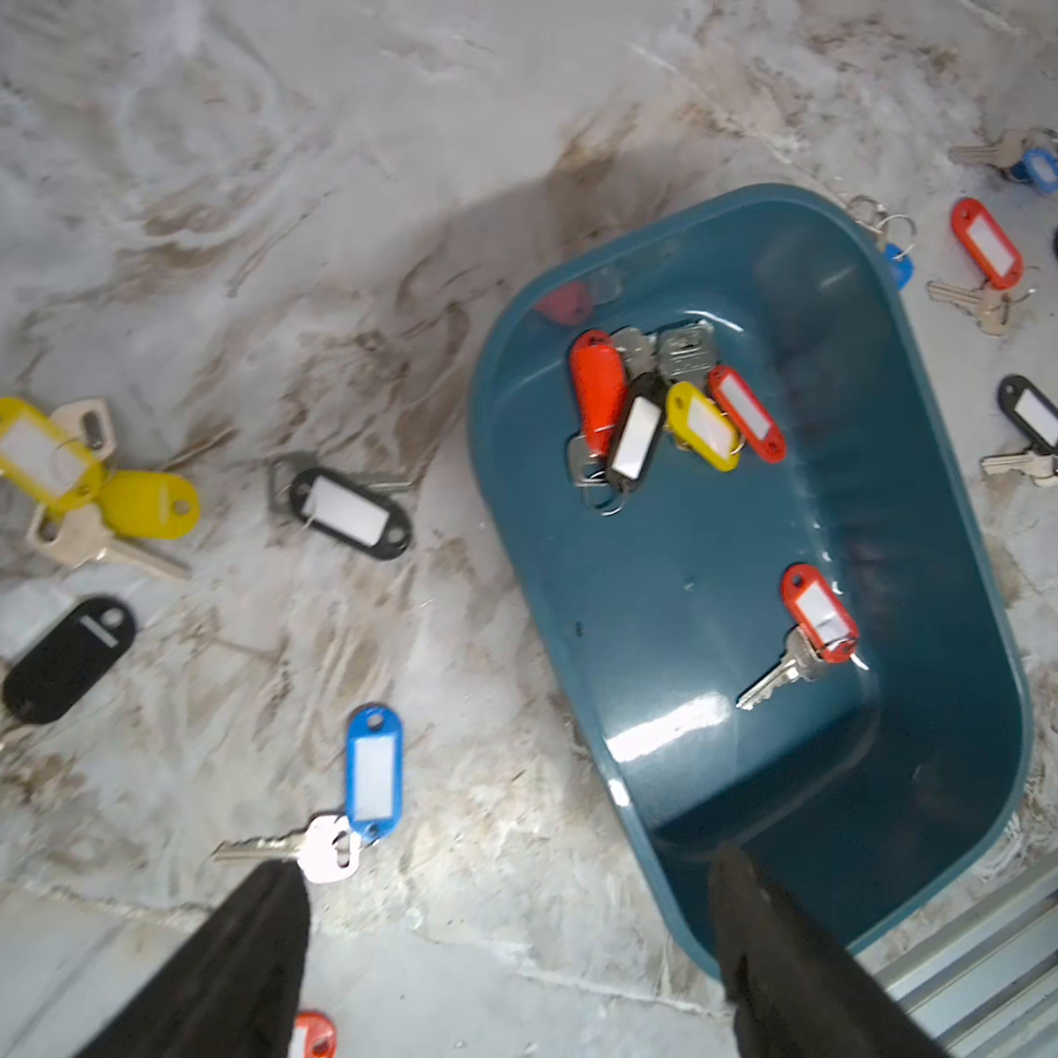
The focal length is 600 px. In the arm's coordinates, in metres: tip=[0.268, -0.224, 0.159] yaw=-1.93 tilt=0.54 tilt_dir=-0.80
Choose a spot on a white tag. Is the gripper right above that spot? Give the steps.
White tag: pixel (735, 394)
Going straight down, the gripper lands at: (422, 691)
Offset right in the image ≈ 0.134 m
Offset up in the image ≈ 0.115 m
Image right, in the arm's axes = (cos(yaw), sin(yaw)) = (cos(-1.93), sin(-1.93)) = (-0.352, -0.936)
Image up, in the arm's axes = (-sin(yaw), cos(yaw)) = (0.936, -0.352)
Move = offset right * image right + offset up * image up = 0.134 * (-0.352, -0.936) + 0.115 * (0.936, -0.352) = (0.060, -0.166) m
New position = tip + move = (0.268, -0.224) + (0.060, -0.166) = (0.328, -0.390) m
Distance to move = sqrt(0.060^2 + (-0.166)^2) = 0.177 m
Lined up (within 0.02 m)? 0.177 >= 0.02, so no
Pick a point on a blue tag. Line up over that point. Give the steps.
Blue tag: pixel (376, 729)
Going straight down, the gripper lands at: (422, 691)
Offset right in the image ≈ -0.018 m
Offset up in the image ≈ -0.012 m
Image right, in the arm's axes = (cos(yaw), sin(yaw)) = (cos(-1.93), sin(-1.93)) = (-0.352, -0.936)
Image up, in the arm's axes = (-sin(yaw), cos(yaw)) = (0.936, -0.352)
Move = offset right * image right + offset up * image up = -0.018 * (-0.352, -0.936) + (-0.012) * (0.936, -0.352) = (-0.005, 0.021) m
New position = tip + move = (0.268, -0.224) + (-0.005, 0.021) = (0.263, -0.203) m
Distance to move = sqrt((-0.005)^2 + 0.021^2) = 0.022 m
Lined up before moving (within 0.02 m)? 0.022 >= 0.02, so no
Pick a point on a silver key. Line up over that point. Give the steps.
Silver key: pixel (324, 846)
Going straight down, the gripper lands at: (422, 691)
Offset right in the image ≈ -0.038 m
Offset up in the image ≈ -0.054 m
Image right, in the arm's axes = (cos(yaw), sin(yaw)) = (cos(-1.93), sin(-1.93)) = (-0.352, -0.936)
Image up, in the arm's axes = (-sin(yaw), cos(yaw)) = (0.936, -0.352)
Move = offset right * image right + offset up * image up = -0.038 * (-0.352, -0.936) + (-0.054) * (0.936, -0.352) = (-0.037, 0.055) m
New position = tip + move = (0.268, -0.224) + (-0.037, 0.055) = (0.231, -0.169) m
Distance to move = sqrt((-0.037)^2 + 0.055^2) = 0.066 m
Lined up before moving (within 0.02 m)? 0.066 >= 0.02, so no
